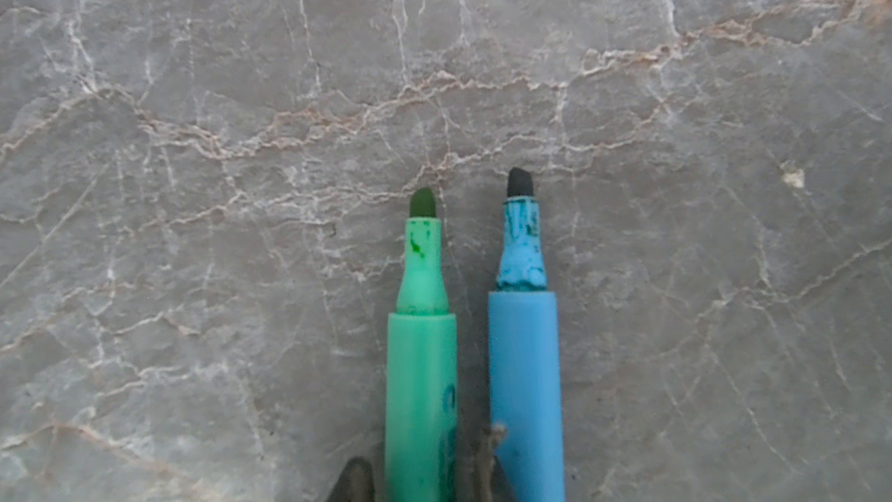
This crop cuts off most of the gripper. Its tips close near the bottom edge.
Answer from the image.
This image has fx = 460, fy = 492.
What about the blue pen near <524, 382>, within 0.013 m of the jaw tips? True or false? False.
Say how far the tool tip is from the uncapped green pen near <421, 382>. About 2.2 cm.
